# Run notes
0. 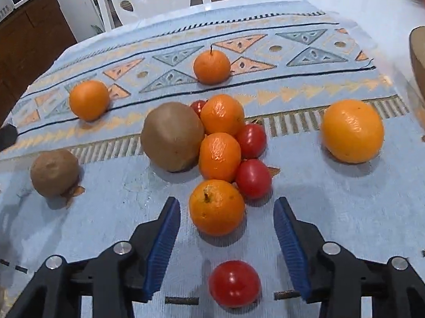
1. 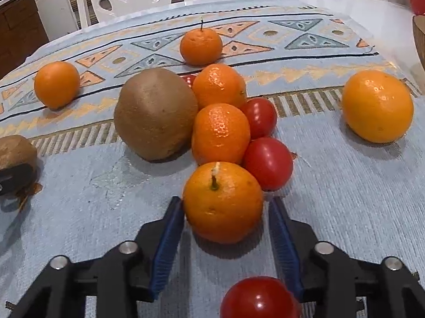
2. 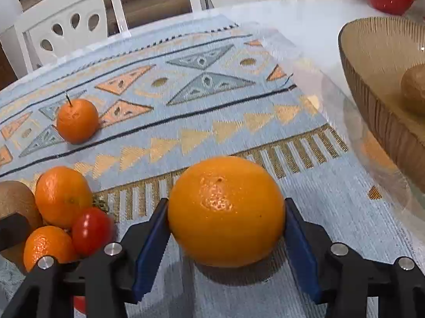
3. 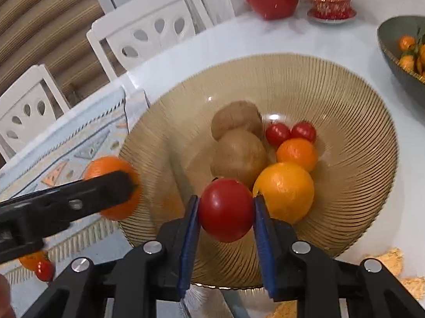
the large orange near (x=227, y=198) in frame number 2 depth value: 9.7 centimeters
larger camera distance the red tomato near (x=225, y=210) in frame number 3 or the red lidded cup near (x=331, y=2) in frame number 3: The red lidded cup
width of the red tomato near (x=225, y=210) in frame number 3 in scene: 2.6 centimeters
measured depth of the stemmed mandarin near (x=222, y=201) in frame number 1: 10.3 centimeters
